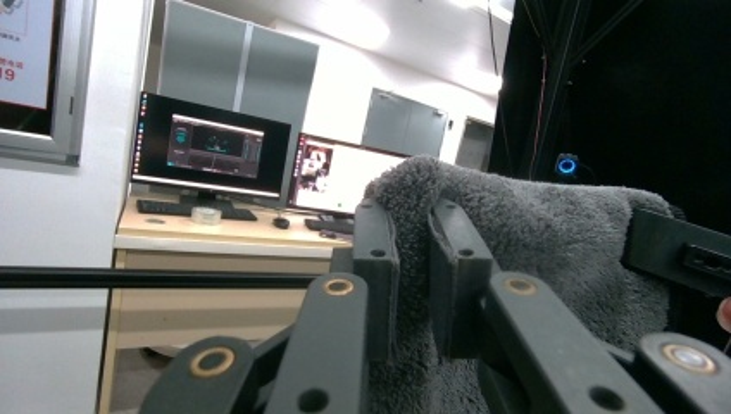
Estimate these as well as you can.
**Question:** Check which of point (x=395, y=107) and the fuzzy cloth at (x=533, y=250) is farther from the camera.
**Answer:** point (x=395, y=107)

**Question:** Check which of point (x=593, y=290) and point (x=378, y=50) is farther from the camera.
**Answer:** point (x=378, y=50)

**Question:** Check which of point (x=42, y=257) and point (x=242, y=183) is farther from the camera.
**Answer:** point (x=242, y=183)

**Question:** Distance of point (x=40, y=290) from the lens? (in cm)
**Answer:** approx. 107.2 centimetres

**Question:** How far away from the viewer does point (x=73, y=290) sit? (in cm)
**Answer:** approx. 111.1 centimetres

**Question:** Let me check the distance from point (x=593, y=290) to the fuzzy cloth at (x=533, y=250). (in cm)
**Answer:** approx. 3.6 centimetres

